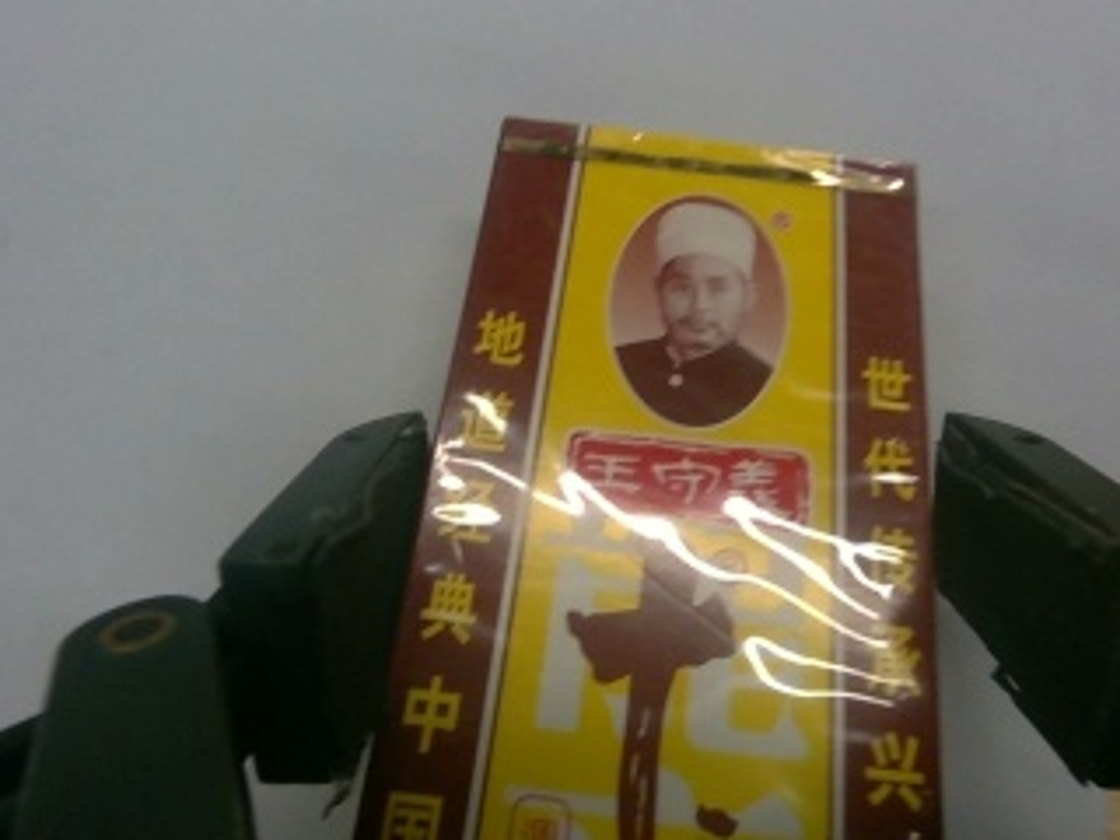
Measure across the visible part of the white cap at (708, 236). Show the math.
True size ≈ 1.1 cm
Opposite edges: (660, 230), (754, 242)
Size in pixels = √((754 - 660)² + (242 - 230)²) = 95 px
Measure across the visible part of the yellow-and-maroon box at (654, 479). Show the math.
True size ≈ 5.3 cm
Opposite edges: (432, 479), (925, 479)
Size in pixels = 925 - 432 = 493 px
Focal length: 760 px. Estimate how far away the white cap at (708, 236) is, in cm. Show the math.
Depth = focal length × true size / size in pixels = 760 × 1.1 / 95 = 8.8 cm
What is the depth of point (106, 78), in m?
0.138
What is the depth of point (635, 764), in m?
0.071
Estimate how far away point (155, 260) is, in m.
0.125
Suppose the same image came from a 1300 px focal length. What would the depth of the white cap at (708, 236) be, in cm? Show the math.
Depth = focal length × true size / size in pixels = 1300 × 1.1 / 95 = 15.1 cm
